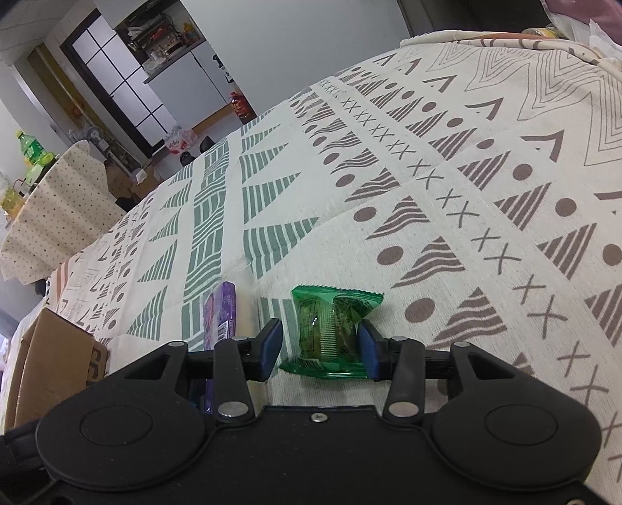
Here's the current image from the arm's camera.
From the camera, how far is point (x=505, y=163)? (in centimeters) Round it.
It's 18 cm away.
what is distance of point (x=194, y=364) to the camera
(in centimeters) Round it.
The depth is 8 cm.
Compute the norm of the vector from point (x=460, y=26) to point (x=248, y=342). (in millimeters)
approx 606 mm
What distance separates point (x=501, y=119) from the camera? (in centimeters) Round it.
Close to 21 cm.
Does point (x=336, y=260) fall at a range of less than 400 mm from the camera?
Yes.
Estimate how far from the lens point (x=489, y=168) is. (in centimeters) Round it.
Maybe 19 cm.
